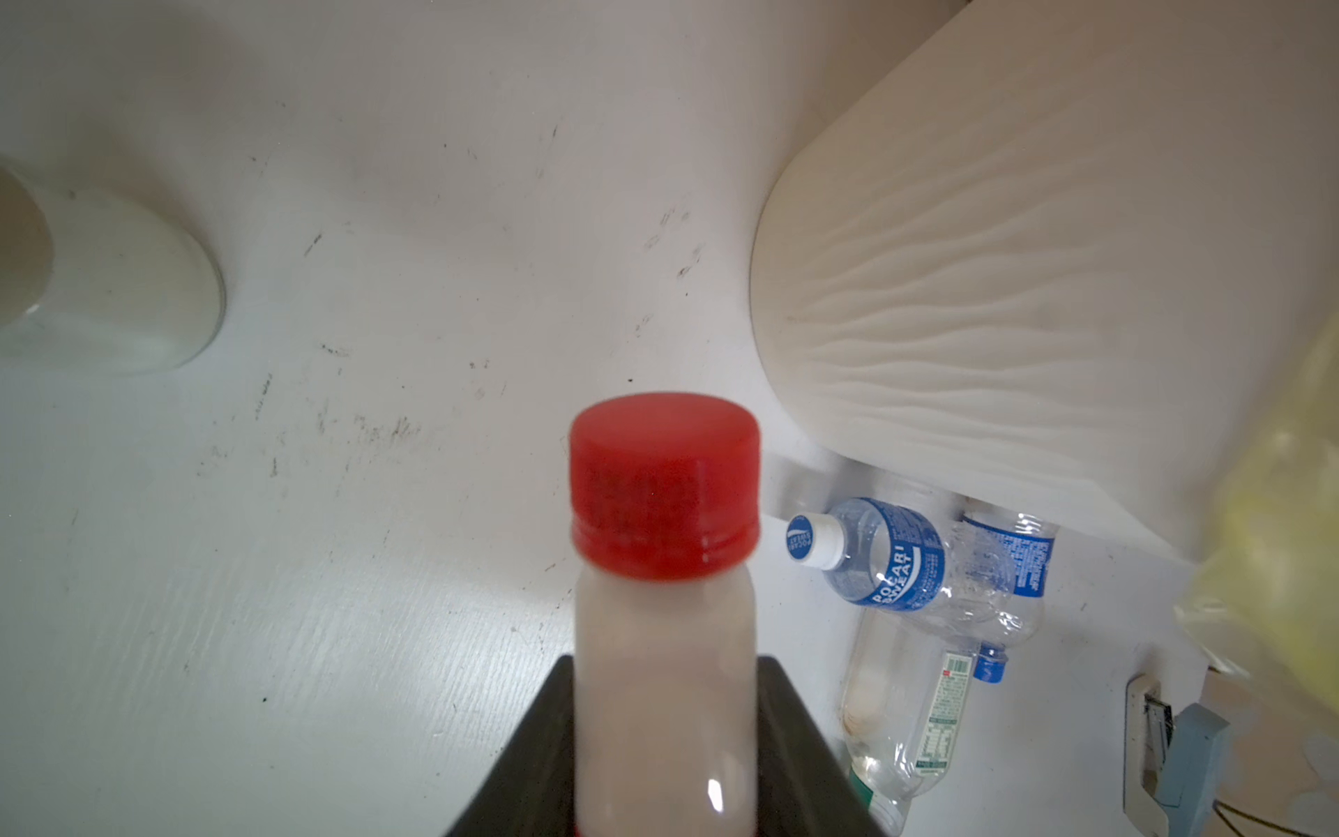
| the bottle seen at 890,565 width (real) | 58 mm |
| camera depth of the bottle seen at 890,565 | 269 mm |
